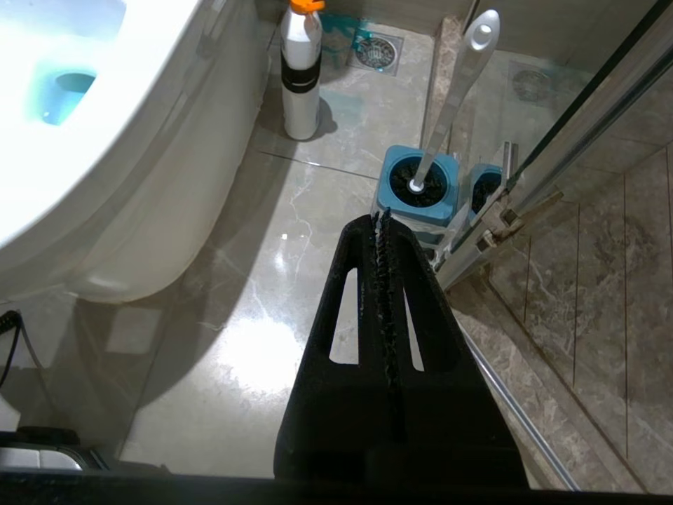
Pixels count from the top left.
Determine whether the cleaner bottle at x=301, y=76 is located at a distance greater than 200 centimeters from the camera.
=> No.
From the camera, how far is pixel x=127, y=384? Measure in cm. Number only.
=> 65.2
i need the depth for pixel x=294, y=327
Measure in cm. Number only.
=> 70.0
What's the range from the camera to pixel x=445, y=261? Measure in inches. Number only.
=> 23.8
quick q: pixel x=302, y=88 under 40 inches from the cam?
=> Yes.
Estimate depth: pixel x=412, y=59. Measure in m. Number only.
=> 0.913
